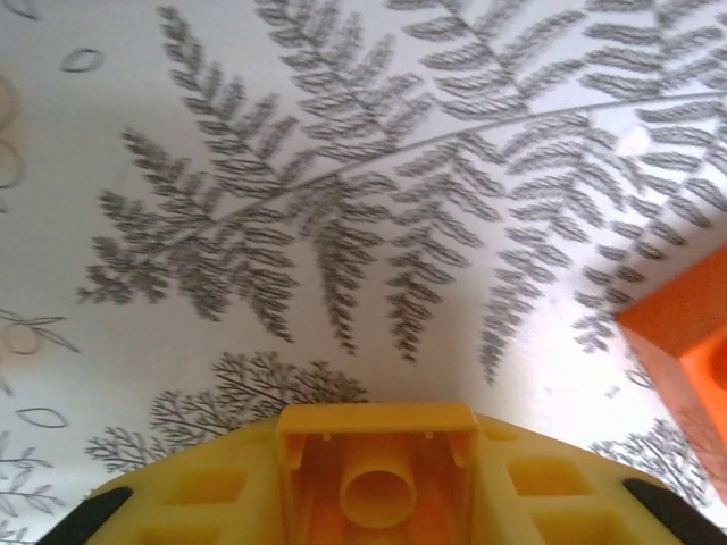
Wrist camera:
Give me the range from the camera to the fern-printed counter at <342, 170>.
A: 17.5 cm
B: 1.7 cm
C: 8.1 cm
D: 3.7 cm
C
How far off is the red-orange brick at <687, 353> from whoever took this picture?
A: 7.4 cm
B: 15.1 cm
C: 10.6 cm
A
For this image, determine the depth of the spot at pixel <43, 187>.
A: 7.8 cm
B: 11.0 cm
A
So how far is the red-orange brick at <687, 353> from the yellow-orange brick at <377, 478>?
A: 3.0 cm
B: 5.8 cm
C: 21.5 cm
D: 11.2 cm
B
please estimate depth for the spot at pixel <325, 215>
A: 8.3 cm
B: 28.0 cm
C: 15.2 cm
A
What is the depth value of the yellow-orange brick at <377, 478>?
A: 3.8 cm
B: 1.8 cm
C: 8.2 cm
C
